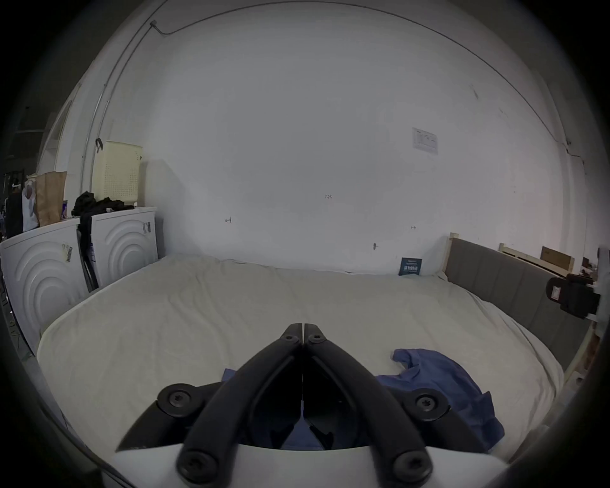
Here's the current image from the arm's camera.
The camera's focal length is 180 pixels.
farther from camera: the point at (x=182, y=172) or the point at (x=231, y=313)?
the point at (x=182, y=172)
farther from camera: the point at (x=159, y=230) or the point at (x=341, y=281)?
the point at (x=159, y=230)
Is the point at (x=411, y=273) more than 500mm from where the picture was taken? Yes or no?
yes
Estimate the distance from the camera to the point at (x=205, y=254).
around 1204mm
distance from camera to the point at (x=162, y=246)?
around 1215mm
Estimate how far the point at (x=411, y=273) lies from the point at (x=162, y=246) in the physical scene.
around 1987mm
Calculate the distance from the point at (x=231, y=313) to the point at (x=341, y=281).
around 615mm
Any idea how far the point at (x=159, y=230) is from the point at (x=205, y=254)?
around 508mm
